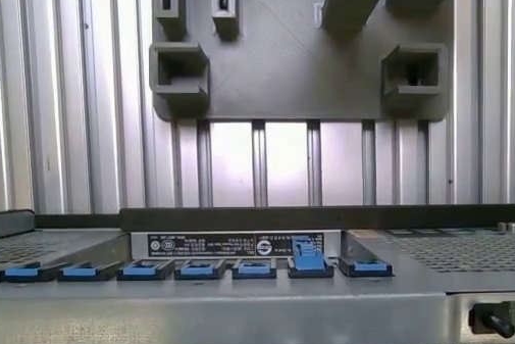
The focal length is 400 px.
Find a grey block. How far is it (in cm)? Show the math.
Pixel: (414, 69)
Opposite edges: (381, 81), (448, 81)
Apparent size = 448 - 381 = 67 px
Real size ≈ 4.2 cm
Depth = focal length * real size / apparent size = 400 * 4.2 / 67 = 25.1 cm
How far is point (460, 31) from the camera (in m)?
0.28
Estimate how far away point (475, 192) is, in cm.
28.9
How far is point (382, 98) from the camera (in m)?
0.28
